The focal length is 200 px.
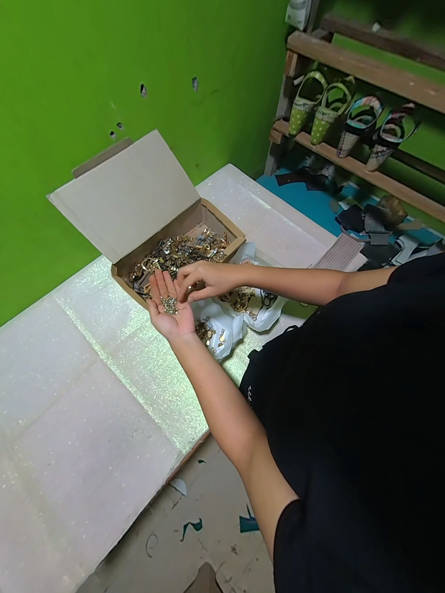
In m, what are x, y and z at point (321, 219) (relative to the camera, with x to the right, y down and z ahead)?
(0.444, -0.346, 0.878)

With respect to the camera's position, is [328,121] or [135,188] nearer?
[135,188]

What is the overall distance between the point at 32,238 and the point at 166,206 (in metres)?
0.334

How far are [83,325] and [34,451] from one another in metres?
0.303

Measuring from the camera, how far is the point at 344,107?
0.573m

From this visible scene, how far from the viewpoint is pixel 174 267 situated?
22.87 inches

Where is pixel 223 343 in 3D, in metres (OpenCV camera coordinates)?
(0.003, 0.129, 0.536)

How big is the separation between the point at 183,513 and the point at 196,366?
46.41 inches

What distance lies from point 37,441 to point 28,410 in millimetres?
79

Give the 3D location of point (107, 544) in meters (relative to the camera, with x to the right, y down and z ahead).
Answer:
(-0.233, 0.503, 0.398)

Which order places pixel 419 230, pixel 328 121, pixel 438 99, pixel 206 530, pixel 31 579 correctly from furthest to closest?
1. pixel 206 530
2. pixel 419 230
3. pixel 328 121
4. pixel 438 99
5. pixel 31 579

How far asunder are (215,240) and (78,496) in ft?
2.359

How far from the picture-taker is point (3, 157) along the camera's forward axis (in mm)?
358

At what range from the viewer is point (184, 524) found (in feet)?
3.212

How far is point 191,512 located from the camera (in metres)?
0.992

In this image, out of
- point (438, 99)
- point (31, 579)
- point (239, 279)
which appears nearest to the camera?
point (239, 279)

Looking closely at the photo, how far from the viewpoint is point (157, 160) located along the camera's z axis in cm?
51.5

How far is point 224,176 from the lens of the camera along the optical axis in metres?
0.749

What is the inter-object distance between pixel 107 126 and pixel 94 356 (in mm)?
556

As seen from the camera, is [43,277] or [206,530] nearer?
[43,277]

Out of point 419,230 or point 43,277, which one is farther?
point 419,230

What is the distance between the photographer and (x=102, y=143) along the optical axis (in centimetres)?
44.6

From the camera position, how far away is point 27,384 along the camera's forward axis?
509 mm
